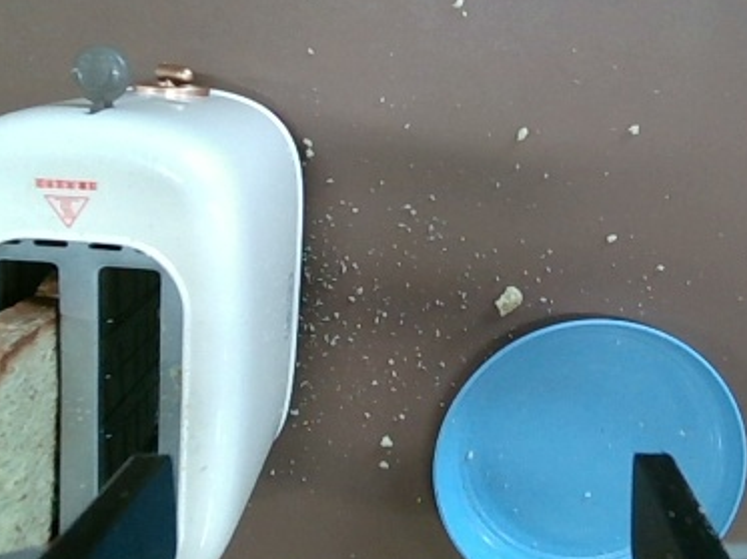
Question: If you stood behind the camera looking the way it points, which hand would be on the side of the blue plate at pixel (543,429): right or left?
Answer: right

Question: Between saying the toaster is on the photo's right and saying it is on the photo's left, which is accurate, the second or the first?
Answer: the second

